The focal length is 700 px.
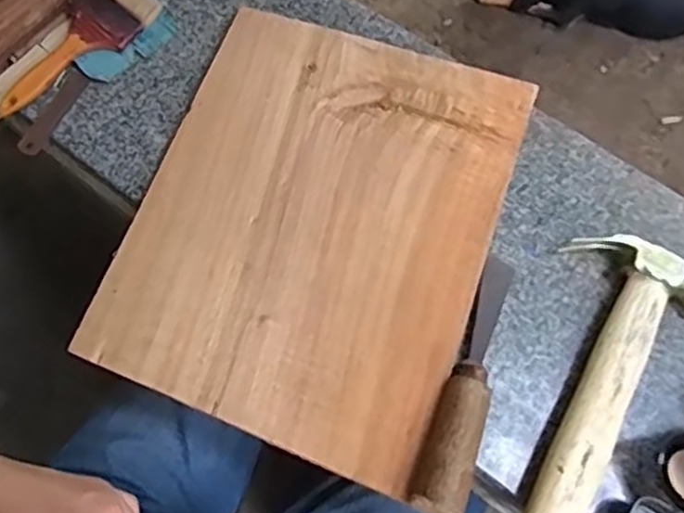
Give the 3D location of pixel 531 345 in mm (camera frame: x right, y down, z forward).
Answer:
(145, 69, 602)

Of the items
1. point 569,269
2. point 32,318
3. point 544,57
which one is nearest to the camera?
point 569,269

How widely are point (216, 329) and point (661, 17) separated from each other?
1.756 meters

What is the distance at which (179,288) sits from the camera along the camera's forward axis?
0.563m

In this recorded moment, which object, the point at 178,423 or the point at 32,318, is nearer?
the point at 178,423

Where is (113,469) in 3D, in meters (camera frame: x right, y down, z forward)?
(-0.190, 0.178, 0.569)

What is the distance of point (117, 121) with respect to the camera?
24.38 inches

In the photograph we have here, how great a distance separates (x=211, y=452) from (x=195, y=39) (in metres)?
0.385

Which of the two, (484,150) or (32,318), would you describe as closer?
(484,150)

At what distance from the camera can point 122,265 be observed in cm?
56.2

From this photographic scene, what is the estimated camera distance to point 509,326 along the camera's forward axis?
23.79 inches

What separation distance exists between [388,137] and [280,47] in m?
0.132

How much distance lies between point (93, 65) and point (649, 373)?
53.9cm

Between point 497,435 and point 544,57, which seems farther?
point 544,57

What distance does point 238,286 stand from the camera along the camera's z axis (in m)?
0.571

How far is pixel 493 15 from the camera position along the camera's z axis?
6.346 feet

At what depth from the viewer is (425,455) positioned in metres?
0.540

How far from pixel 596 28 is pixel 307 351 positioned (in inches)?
65.85

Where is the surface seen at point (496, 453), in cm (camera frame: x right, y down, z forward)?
(11.1, 14.7, 56.9)

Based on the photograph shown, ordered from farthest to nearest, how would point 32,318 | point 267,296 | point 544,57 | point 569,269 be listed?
point 544,57 > point 32,318 > point 569,269 > point 267,296

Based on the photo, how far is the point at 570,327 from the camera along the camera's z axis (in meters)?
0.612

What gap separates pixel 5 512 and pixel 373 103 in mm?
443

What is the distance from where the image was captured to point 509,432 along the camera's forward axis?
576mm
